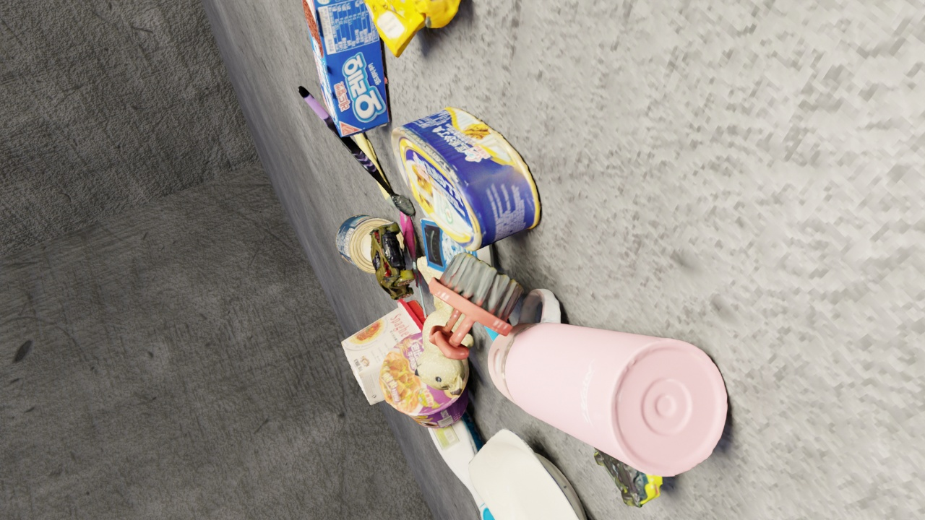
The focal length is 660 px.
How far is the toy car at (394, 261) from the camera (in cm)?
78.0
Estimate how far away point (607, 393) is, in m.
0.373
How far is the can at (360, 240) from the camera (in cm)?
91.1
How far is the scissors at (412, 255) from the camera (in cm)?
79.2
